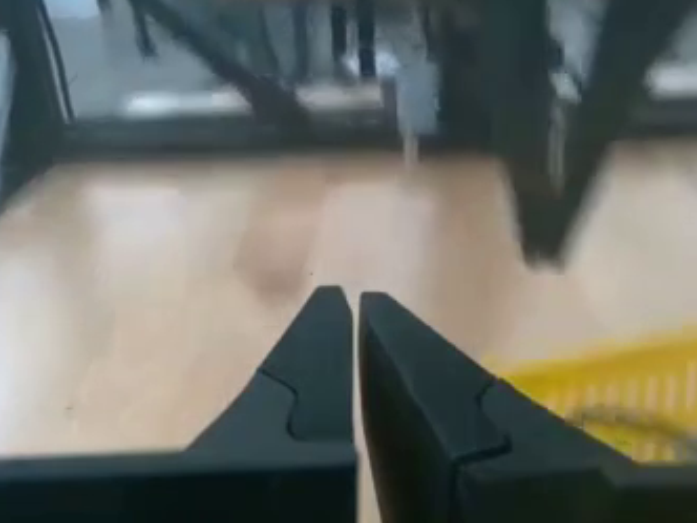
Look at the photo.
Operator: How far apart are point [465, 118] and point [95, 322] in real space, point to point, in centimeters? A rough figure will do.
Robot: 32 cm
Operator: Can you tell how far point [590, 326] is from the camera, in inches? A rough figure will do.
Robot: 13 in
